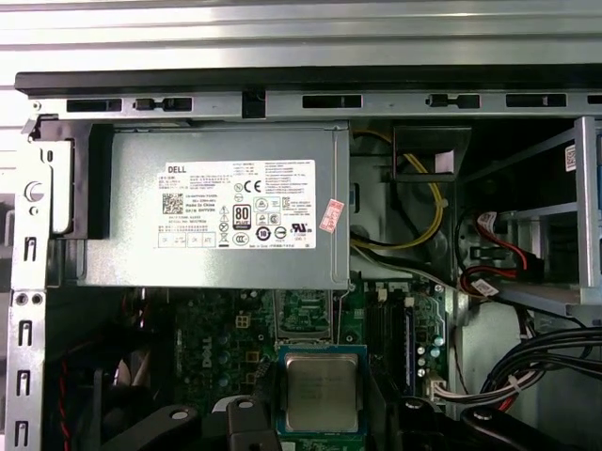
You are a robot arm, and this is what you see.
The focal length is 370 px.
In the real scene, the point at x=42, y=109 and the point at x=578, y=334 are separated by 0.331 m, point to point.
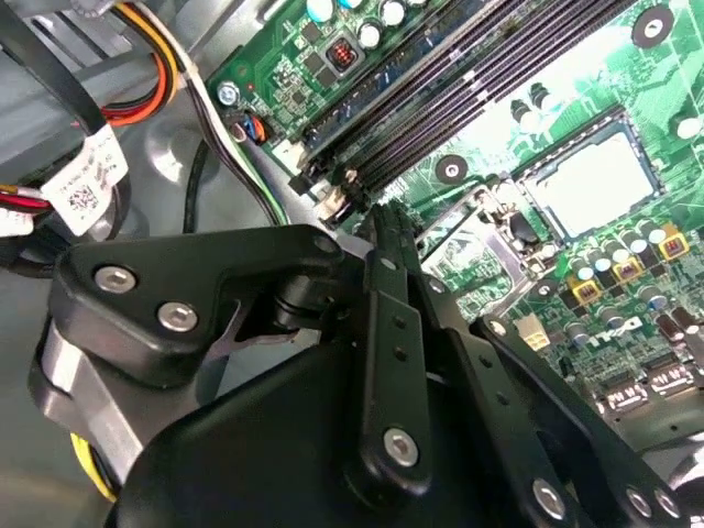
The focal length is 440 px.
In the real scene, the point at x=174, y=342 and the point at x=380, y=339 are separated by 0.037 m, point to point.
